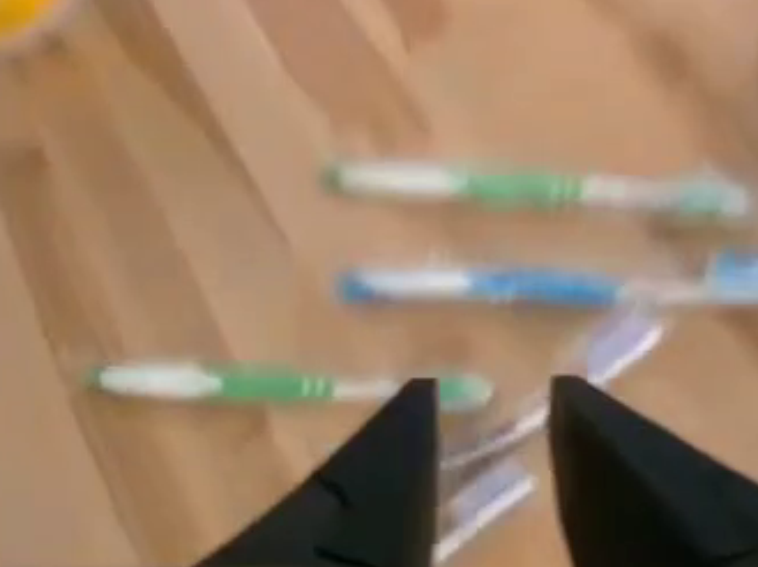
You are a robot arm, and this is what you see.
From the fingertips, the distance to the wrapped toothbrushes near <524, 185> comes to 22.8 centimetres.
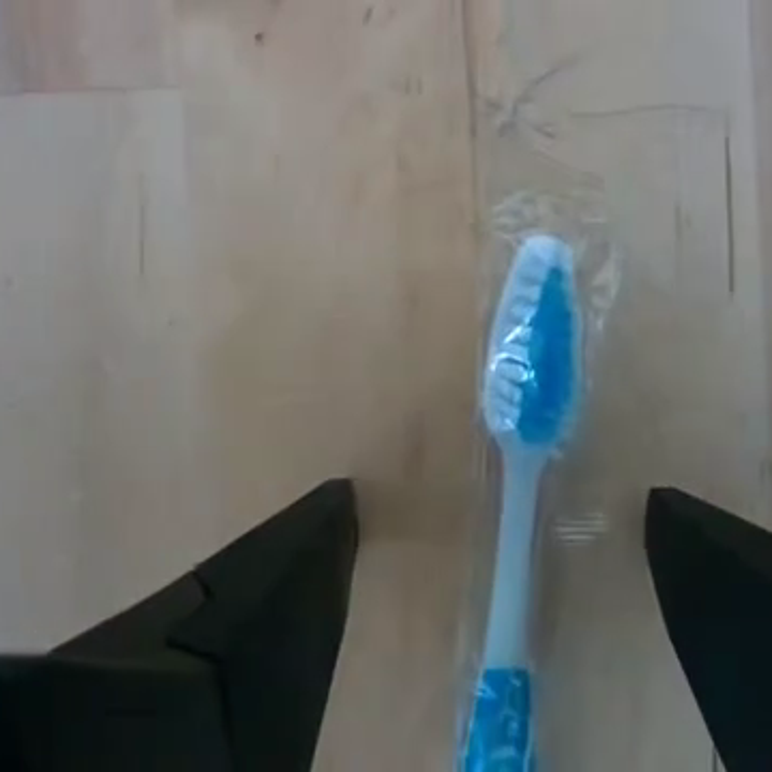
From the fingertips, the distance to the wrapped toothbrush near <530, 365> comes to 2.4 centimetres.
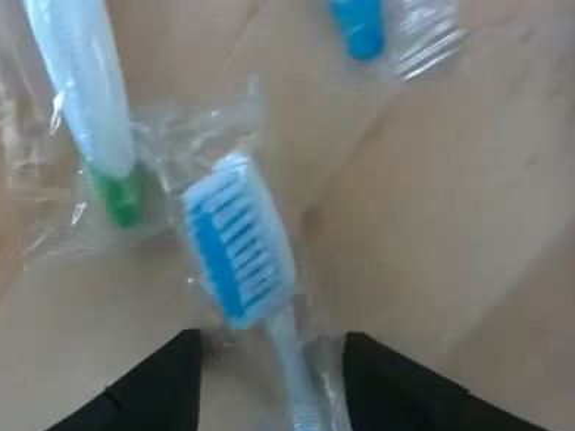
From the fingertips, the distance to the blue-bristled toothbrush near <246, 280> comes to 2.2 centimetres.
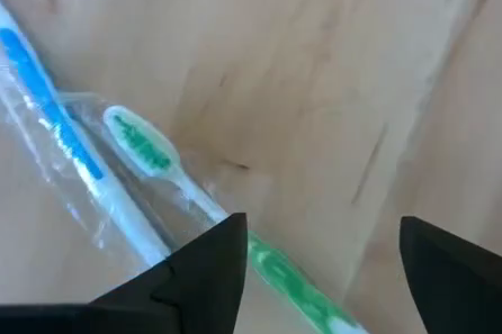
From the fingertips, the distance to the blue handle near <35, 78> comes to 11.2 centimetres.
